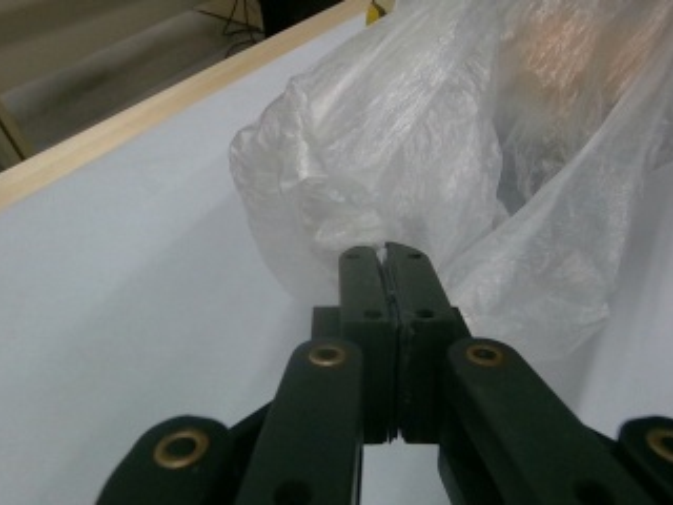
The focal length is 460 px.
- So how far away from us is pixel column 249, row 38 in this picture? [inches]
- 78.6 in.
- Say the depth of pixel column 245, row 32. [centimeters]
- 202.9 cm.
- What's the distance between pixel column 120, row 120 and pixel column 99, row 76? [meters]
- 1.599 m.
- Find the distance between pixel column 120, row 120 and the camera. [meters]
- 0.387 m.
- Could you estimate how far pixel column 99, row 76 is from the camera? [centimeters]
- 170.8 cm.
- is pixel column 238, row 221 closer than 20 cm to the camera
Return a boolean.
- False
